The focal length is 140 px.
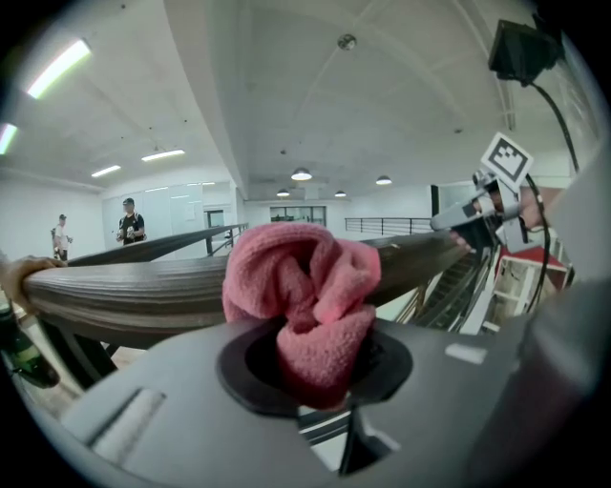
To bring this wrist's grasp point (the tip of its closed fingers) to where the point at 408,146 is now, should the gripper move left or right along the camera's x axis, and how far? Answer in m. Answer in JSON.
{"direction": "right", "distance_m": 3.526}

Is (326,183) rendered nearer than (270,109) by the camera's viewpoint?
No

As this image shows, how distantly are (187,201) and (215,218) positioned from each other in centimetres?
338.2

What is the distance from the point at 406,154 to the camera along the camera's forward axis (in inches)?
166.93

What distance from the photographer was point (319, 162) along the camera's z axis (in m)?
5.553

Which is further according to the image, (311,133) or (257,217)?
(257,217)

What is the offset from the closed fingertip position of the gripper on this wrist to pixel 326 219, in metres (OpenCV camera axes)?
(1.205, -1.130, 8.552)

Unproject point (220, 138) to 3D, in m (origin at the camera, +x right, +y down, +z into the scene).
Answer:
(-1.087, -1.248, 1.434)

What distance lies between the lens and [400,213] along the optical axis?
5.313 metres

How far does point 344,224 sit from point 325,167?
13.407 feet

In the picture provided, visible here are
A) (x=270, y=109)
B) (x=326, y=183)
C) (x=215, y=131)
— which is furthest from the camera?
(x=326, y=183)

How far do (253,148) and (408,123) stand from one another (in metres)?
4.702

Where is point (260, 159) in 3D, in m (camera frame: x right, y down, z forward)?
(-1.746, -2.952, 4.910)

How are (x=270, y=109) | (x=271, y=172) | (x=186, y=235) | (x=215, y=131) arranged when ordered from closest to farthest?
(x=186, y=235), (x=215, y=131), (x=270, y=109), (x=271, y=172)

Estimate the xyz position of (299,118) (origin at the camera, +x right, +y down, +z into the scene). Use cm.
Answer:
(-17.5, -300.6, 300.6)

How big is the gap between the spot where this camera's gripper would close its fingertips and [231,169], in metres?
3.169

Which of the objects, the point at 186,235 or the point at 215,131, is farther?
the point at 215,131

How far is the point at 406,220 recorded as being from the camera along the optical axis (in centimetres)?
507.5

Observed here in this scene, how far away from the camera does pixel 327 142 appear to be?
13.674ft

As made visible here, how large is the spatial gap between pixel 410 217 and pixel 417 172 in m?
1.726

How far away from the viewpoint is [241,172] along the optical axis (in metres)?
3.109

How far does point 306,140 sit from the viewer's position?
402.3 centimetres

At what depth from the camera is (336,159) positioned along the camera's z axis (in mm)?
5331

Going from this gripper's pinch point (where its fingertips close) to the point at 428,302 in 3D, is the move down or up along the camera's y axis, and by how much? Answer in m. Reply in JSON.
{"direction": "down", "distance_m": 1.620}

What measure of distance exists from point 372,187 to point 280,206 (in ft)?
15.960

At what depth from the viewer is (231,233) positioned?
2.311 m

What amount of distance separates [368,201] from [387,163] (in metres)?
2.256
